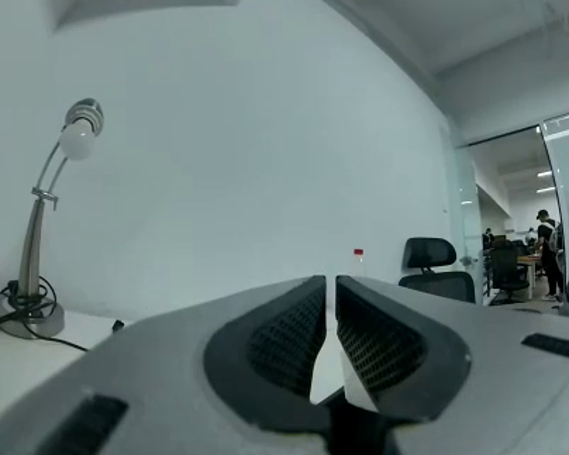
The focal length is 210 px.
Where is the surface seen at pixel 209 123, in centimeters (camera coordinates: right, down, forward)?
(-24.7, -31.1, 60.8)

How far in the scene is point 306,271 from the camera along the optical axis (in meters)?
0.78

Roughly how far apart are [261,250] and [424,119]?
173.7 cm

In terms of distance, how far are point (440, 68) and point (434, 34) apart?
558 millimetres

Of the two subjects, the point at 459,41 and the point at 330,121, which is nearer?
the point at 330,121

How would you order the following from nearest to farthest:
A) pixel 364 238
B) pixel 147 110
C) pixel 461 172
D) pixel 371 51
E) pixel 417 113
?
pixel 147 110
pixel 364 238
pixel 371 51
pixel 417 113
pixel 461 172

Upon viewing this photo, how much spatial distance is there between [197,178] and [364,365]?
623 millimetres

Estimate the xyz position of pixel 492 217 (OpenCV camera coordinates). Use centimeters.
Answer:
(536.0, 6.4, 401.2)

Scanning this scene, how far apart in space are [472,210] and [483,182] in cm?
217.9

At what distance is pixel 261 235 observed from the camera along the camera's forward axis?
701mm

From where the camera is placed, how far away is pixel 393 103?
3.767ft

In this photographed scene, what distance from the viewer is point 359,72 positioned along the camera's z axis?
978mm

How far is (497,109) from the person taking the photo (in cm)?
152.3

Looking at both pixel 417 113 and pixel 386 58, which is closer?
pixel 386 58

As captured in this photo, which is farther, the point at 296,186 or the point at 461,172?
the point at 461,172

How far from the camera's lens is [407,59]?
1633mm

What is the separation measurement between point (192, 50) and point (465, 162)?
2714 mm

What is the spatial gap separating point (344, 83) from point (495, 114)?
8.081 feet

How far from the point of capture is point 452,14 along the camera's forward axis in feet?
3.67

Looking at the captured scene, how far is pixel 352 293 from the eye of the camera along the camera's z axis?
9.1 cm

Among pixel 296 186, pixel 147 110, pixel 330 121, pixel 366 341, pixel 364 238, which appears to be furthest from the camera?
pixel 364 238

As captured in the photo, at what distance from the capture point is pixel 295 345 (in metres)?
0.09

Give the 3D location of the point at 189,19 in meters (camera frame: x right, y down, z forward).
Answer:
(-0.399, -0.716, 0.532)
